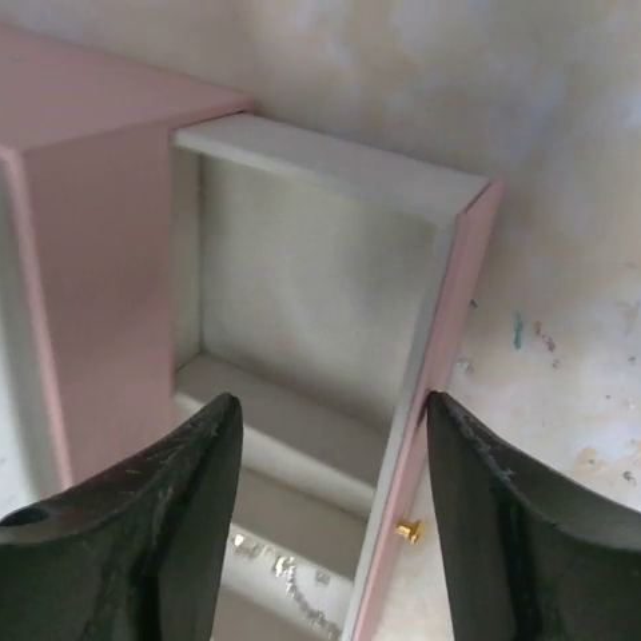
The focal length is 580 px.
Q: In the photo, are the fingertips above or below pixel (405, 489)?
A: Above.
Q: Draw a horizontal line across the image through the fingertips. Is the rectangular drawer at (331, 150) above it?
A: Yes.
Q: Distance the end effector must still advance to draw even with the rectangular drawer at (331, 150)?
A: ~0.046m.
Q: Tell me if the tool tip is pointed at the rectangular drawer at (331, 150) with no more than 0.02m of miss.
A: No.
